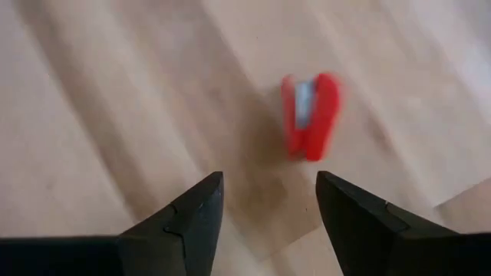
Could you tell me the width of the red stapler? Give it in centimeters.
2 centimetres
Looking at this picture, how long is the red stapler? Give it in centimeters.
3 centimetres
